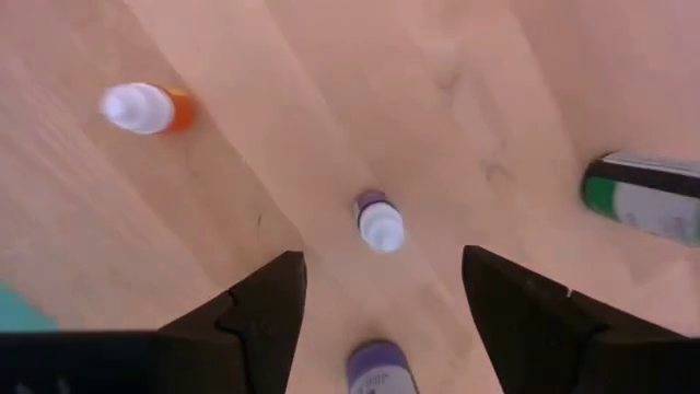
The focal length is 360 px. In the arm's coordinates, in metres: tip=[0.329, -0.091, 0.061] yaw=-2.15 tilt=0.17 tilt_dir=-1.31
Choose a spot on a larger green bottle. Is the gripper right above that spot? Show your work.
Larger green bottle: at (642, 196)
Where the gripper would land: (367, 221)
Gap right in the image ≈ 0.114 m
Gap up in the image ≈ 0.011 m
Image right, in the arm's axes = (cos(yaw), sin(yaw)) = (cos(-2.15), sin(-2.15)) = (-0.547, -0.837)
Image up, in the arm's axes = (-sin(yaw), cos(yaw)) = (0.837, -0.547)
Move = gap right × image right + gap up × image up = 0.114 × (-0.547, -0.837) + 0.011 × (0.837, -0.547) = (-0.053, -0.101) m
New position = tip + move = (0.329, -0.091) + (-0.053, -0.101) = (0.276, -0.192) m
Length of the move = √((-0.053)² + (-0.101)²) = 0.114 m
Lined up (within 0.02 m)? 0.114 ≥ 0.02, so no
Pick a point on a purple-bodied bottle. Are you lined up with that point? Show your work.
Purple-bodied bottle: at (378, 222)
Where the gripper would land: (367, 221)
Gap right in the image ≈ 0.004 m
Gap up in the image ≈ 0.001 m
Image right, in the arm's axes = (cos(yaw), sin(yaw)) = (cos(-2.15), sin(-2.15)) = (-0.547, -0.837)
Image up, in the arm's axes = (-sin(yaw), cos(yaw)) = (0.837, -0.547)
Move = gap right × image right + gap up × image up = 0.004 × (-0.547, -0.837) + 0.001 × (0.837, -0.547) = (-0.001, -0.004) m
New position = tip + move = (0.329, -0.091) + (-0.001, -0.004) = (0.328, -0.095) m
Length of the move = √((-0.001)² + (-0.004)²) = 0.004 m
Lined up (within 0.02 m)? 0.004 < 0.02, so yes
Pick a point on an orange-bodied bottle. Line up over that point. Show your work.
Orange-bodied bottle: at (147, 107)
Where the gripper would land: (367, 221)
Gap right in the image ≈ -0.079 m
Gap up in the image ≈ 0.045 m
Image right, in the arm's axes = (cos(yaw), sin(yaw)) = (cos(-2.15), sin(-2.15)) = (-0.547, -0.837)
Image up, in the arm's axes = (-sin(yaw), cos(yaw)) = (0.837, -0.547)
Move = gap right × image right + gap up × image up = -0.079 × (-0.547, -0.837) + 0.045 × (0.837, -0.547) = (0.081, 0.042) m
New position = tip + move = (0.329, -0.091) + (0.081, 0.042) = (0.410, -0.049) m
Length of the move = √(0.081² + 0.042²) = 0.091 m
Lined up already (within 0.02 m)? 0.091 ≥ 0.02, so no
